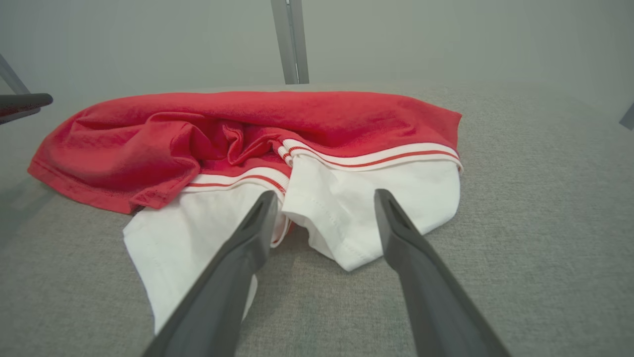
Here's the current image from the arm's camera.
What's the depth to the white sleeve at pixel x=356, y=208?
0.166 m
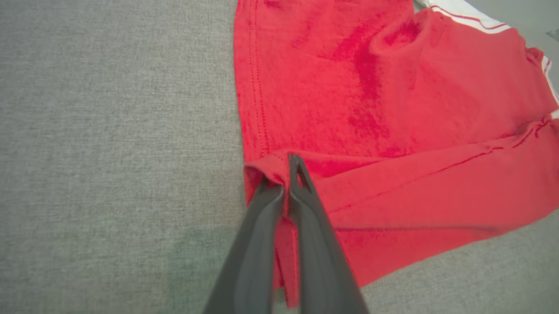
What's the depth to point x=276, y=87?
0.159 m
